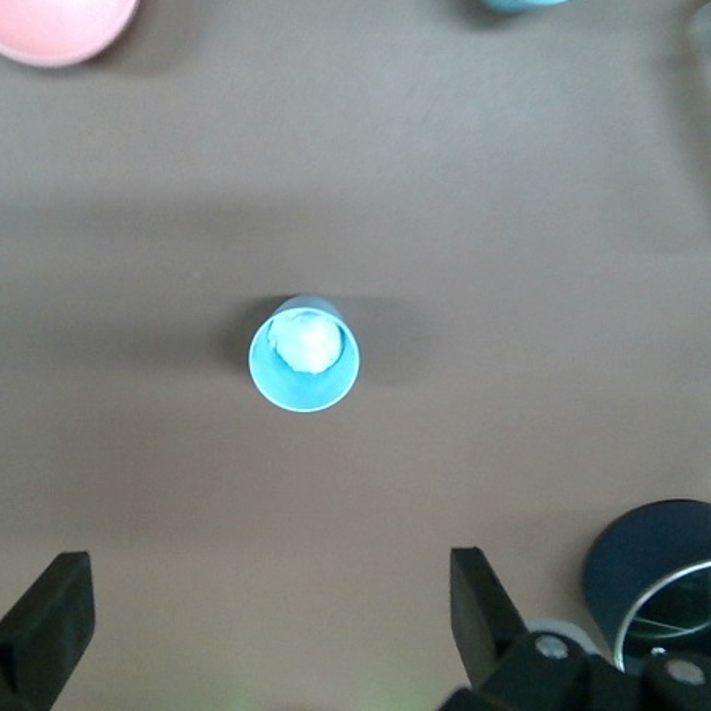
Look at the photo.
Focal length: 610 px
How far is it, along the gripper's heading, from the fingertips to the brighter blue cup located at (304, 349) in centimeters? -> 32.6 cm
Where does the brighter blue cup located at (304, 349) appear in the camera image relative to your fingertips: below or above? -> above
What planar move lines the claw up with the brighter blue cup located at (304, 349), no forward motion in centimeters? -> 0.6 cm to the right and 1.1 cm up
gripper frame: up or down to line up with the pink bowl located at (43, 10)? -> up
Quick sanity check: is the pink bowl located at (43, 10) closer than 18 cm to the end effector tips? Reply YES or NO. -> NO
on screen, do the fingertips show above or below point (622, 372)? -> below
